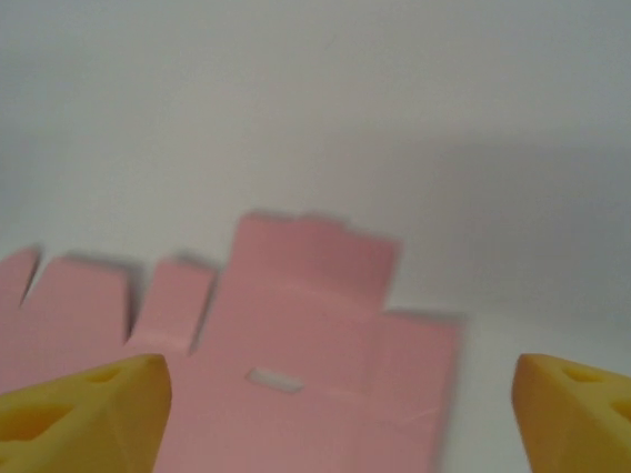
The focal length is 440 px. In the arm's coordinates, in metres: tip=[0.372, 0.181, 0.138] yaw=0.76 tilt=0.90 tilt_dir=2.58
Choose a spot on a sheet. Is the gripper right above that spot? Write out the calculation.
Sheet: pixel (306, 351)
Where the gripper would land: (423, 380)
Offset right in the image ≈ -0.058 m
Offset up in the image ≈ 0.014 m
Image right, in the arm's axes = (cos(yaw), sin(yaw)) = (cos(0.76), sin(0.76)) = (0.725, 0.689)
Image up, in the arm's axes = (-sin(yaw), cos(yaw)) = (-0.689, 0.725)
Move = offset right · image right + offset up · image up = -0.058 · (0.725, 0.689) + 0.014 · (-0.689, 0.725) = (-0.052, -0.030) m
Target = tip + move = (0.372, 0.181) + (-0.052, -0.030) = (0.320, 0.151) m
Distance to move = √((-0.052)² + (-0.030)²) = 0.060 m
Lined up (within 0.02 m)? 0.060 ≥ 0.02, so no
